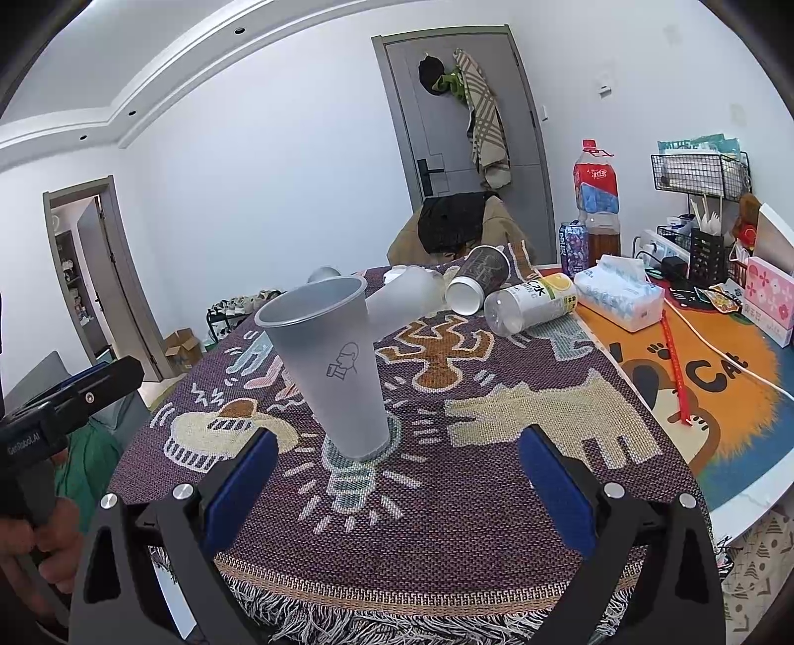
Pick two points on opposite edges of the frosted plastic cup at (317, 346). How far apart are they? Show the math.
True size ≈ 13.8 cm
Edges: (308, 283), (332, 441)
Size in the image = √((332 - 308)² + (441 - 283)²) = 160 px
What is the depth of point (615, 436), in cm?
20.5
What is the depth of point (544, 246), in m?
1.776
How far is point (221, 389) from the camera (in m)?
0.433
